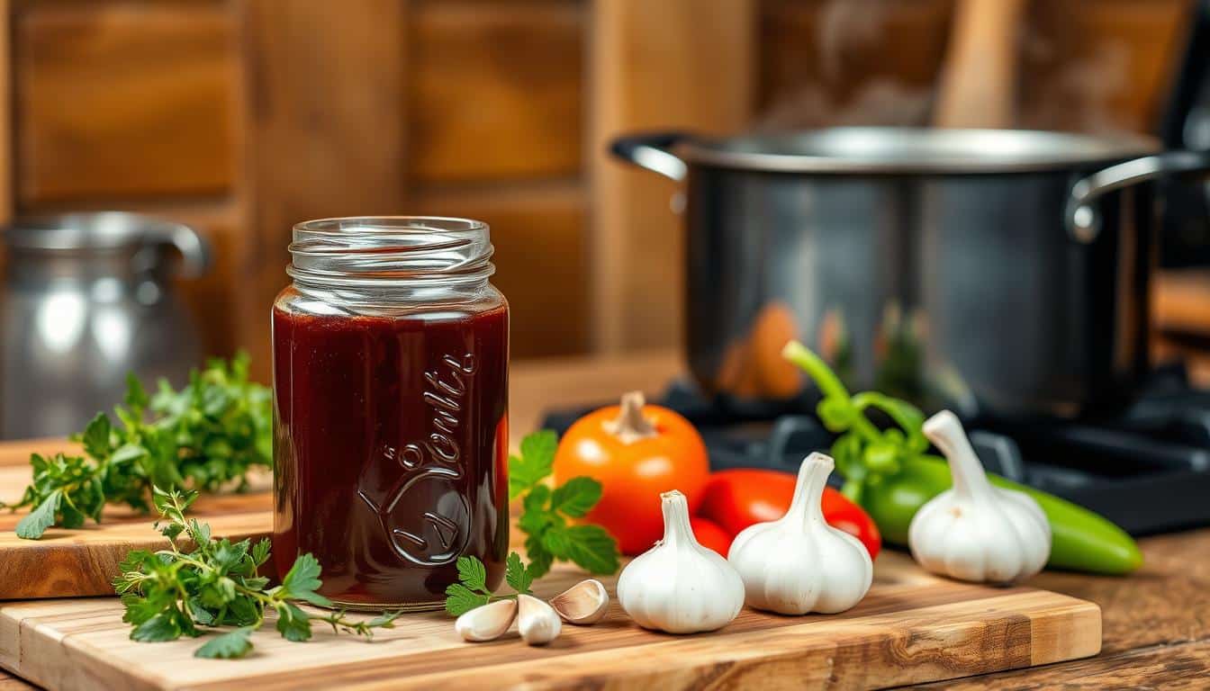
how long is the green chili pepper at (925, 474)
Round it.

around 16 centimeters

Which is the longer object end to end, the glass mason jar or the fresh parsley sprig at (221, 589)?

the glass mason jar

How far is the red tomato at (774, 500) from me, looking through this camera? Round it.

around 88 centimeters

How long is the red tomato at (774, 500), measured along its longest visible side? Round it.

around 6 centimeters

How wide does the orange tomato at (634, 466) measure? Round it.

around 5 centimeters

